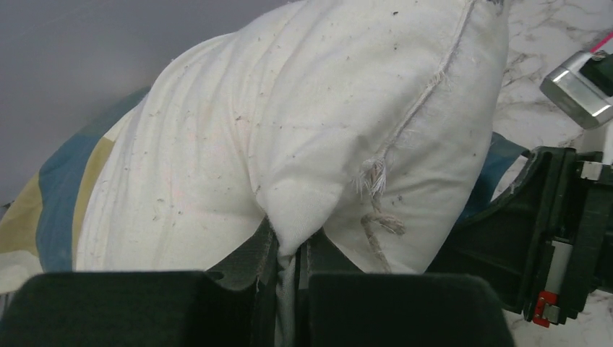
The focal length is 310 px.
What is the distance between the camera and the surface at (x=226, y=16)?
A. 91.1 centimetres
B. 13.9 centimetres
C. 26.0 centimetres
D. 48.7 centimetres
D
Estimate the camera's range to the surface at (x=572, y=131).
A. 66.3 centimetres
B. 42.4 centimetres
B
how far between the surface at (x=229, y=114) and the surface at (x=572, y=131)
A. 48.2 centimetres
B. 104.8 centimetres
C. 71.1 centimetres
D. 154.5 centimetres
A
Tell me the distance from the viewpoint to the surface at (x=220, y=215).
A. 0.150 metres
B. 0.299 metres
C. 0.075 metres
A
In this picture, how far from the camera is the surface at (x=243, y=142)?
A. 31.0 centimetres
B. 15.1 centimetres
B
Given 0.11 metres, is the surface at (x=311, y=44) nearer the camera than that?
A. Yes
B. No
B
